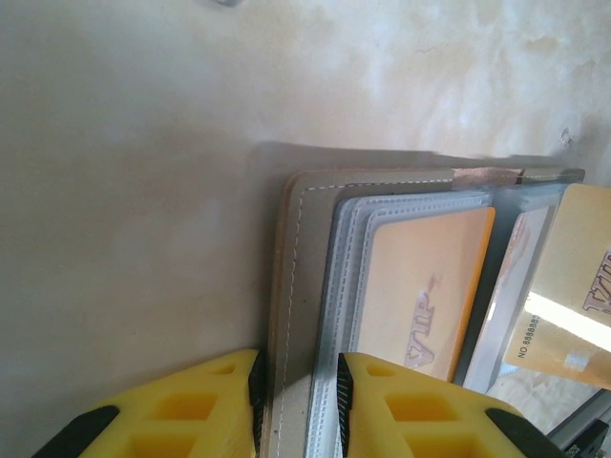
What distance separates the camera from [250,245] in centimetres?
8.3

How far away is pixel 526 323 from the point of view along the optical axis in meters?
0.16

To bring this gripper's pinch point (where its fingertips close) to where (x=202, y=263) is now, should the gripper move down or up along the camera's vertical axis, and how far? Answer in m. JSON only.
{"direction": "up", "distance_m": 0.028}

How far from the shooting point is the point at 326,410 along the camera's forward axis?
0.10 meters

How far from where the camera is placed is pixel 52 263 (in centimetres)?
6.2

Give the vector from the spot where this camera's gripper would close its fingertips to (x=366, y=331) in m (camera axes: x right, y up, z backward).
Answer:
(0.017, 0.008, -0.005)

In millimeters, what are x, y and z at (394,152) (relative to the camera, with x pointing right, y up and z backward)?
(26, 22, -101)

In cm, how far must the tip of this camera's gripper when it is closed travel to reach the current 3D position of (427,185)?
5.9

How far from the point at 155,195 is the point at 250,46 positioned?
33 millimetres

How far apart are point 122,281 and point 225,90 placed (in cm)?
4.1

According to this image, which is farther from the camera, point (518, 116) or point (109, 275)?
point (518, 116)

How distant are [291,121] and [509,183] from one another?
94 mm

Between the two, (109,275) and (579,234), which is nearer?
(109,275)

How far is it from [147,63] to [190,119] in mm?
11

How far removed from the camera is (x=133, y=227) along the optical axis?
6.8 centimetres

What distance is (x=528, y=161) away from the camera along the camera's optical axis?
0.477 feet

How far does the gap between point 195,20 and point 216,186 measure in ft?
0.10

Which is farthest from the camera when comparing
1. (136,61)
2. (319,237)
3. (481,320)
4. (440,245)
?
(481,320)

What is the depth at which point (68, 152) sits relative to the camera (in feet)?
0.19

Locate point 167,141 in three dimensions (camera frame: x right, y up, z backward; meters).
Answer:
(-0.024, 0.016, -0.067)

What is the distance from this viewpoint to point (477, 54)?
109 mm

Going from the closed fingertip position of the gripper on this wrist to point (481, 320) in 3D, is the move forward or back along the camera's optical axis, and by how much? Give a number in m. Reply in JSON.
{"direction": "forward", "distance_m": 0.038}

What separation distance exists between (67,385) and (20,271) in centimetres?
2.4

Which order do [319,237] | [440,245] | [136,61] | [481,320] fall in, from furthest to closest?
1. [481,320]
2. [440,245]
3. [319,237]
4. [136,61]

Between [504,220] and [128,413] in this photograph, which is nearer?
[128,413]

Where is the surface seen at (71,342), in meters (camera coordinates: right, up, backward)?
(-0.041, -0.020, -0.068)

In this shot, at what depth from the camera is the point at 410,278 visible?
4.06 inches
